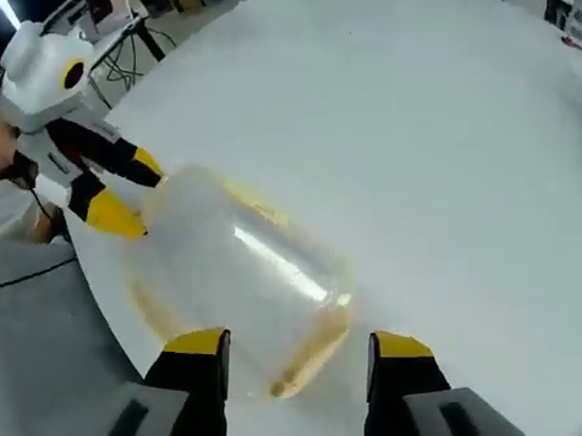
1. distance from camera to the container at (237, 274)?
Depth: 22.9 centimetres.
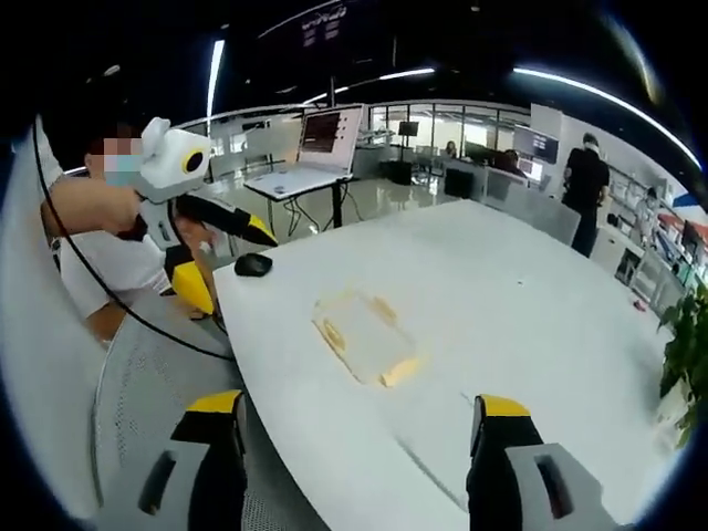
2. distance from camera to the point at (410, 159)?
Depth: 472.0 centimetres.
